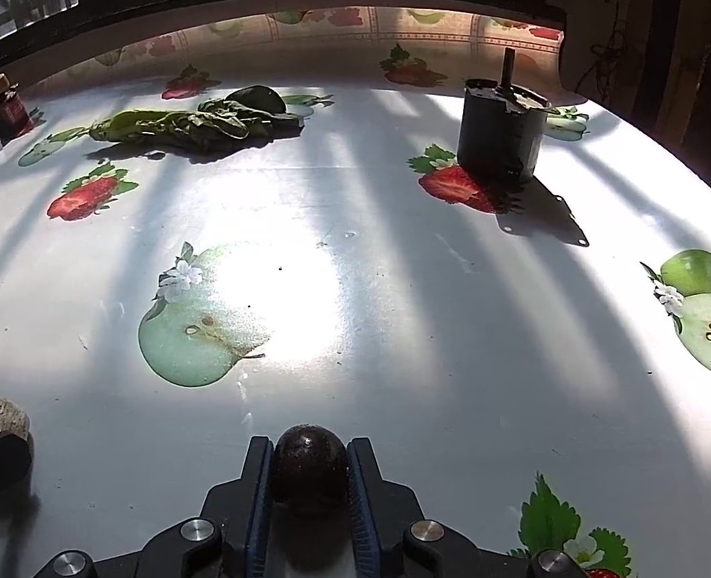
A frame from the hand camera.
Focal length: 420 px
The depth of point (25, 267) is 7.8 in.
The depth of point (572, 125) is 14.0 in.
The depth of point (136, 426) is 5.1 in.
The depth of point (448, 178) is 10.5 in.
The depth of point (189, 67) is 18.3 in.
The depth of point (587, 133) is 13.4 in.
